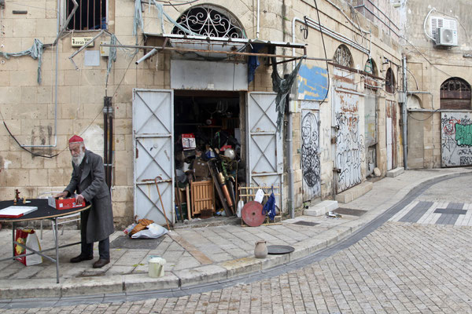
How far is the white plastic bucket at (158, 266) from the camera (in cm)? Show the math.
Endpoints: (157, 256), (157, 277)
Real span ≈ 28.0 cm
Span in pixels = 277 - 256 = 21 px
Focal length ≈ 400 px
Depth = focal length × real span / span in pixels = 400 × 28.0 / 21 = 533.3 cm
